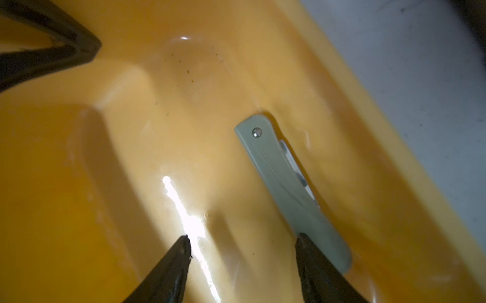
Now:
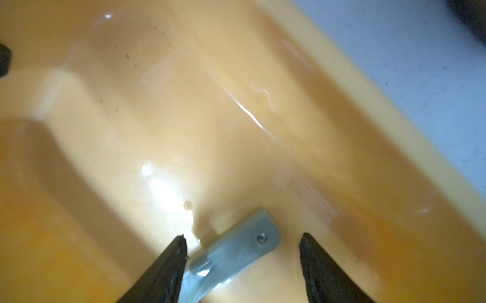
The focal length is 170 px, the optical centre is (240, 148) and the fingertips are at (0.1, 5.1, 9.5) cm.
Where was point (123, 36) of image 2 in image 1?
[189, 56]
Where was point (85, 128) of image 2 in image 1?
[135, 123]
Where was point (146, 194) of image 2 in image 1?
[171, 192]
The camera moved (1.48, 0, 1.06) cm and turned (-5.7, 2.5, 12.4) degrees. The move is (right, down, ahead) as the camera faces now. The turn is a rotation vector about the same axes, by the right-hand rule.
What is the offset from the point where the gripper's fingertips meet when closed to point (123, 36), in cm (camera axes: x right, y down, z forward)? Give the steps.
In image 1: (189, 56)
Lens distortion: small
Corrected for the turn = (189, 56) rotated by (5.7, -2.5, -12.4) degrees = (156, 46)
Shift in x = 156 - 123 = 33 px
Pixels from centre = 156 - 240 = -84 px
Depth = (focal length * move right - pixels from centre * move ahead) / shift = (170 * 1.48 - (-84) * 1.06) / 33 = (251.6 - (-89.04)) / 33 = 340.64 / 33 = 10.3 cm
Right of the camera: about -7.1 cm
Down from the camera: about -6.3 cm
Offset = (right, down, depth) - fingertips = (-7.1, -6.3, 10.3) - (0.1, 5.1, 9.5) = (-7.2, -11.4, 0.8) cm
If I closed now, would that point be between the fingertips? no
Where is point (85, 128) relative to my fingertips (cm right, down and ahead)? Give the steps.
In image 1: (135, 123)
Lens distortion: small
Corrected for the turn = (135, 123) rotated by (5.7, -2.5, -12.4) degrees = (118, 130)
Shift in x = 118 - 85 = 33 px
Pixels from centre = 118 - 240 = -122 px
Depth = (focal length * move right - pixels from centre * move ahead) / shift = (170 * 1.48 - (-122) * 1.06) / 33 = (251.6 - (-129.32)) / 33 = 380.92 / 33 = 11.5 cm
Right of the camera = (x - centre x) * depth / focal length = (85 - 240) * 11.5 / 170 = -10.5 cm
Down from the camera = (y - centre y) * depth / focal length = (128 - 148) * 11.5 / 170 = -1.4 cm
Offset = (right, down, depth) - fingertips = (-10.5, -1.4, 11.5) - (0.1, 5.1, 9.5) = (-10.6, -6.5, 2.0) cm
If I closed now, would that point be between the fingertips? no
